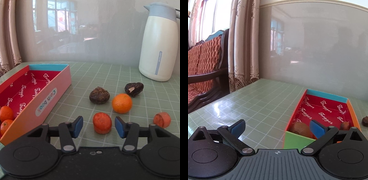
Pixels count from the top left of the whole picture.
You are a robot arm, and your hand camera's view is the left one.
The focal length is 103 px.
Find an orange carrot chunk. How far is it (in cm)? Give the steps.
Pixel: (102, 123)
Opposite edges: (100, 112), (104, 134)
Size in the image = √((104 − 100)² + (134 − 112)²) = 22 px
True size ≈ 3.4 cm
Distance = focal length × true size ÷ size in the image = 103 × 3.4 ÷ 22 = 15.9 cm
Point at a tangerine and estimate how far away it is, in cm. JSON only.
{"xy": [122, 103], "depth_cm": 17.2}
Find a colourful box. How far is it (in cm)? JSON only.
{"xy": [53, 97], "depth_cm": 19.3}
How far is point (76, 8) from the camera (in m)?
0.317
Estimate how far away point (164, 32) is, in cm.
20.7
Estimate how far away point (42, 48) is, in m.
0.465
